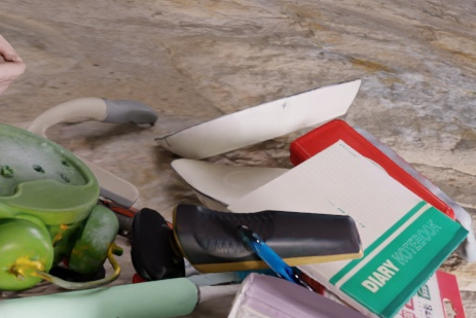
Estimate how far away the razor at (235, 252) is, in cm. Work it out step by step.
Edge pixels: (130, 247), (356, 226)
Actual size across the view ~ 16.3 cm
Size in the image = sqrt((356 - 130)**2 + (247 - 226)**2) = 227 px
Focal length ~ 940 px
Depth = focal length * actual size / size in the image = 940 * 16.3 / 227 = 67.5 cm
